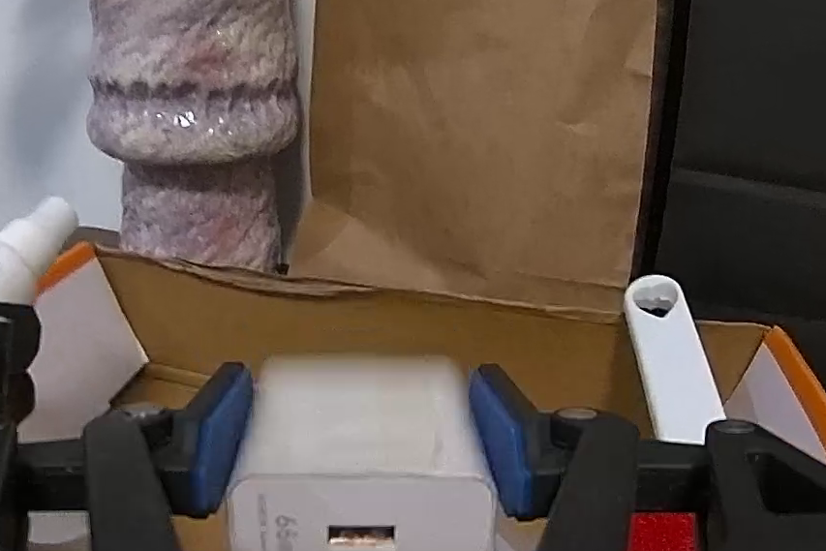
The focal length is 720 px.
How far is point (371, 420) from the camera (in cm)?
11.1
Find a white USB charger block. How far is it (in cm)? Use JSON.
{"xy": [366, 465], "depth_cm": 10.1}
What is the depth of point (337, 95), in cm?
43.1
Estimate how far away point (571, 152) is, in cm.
36.4
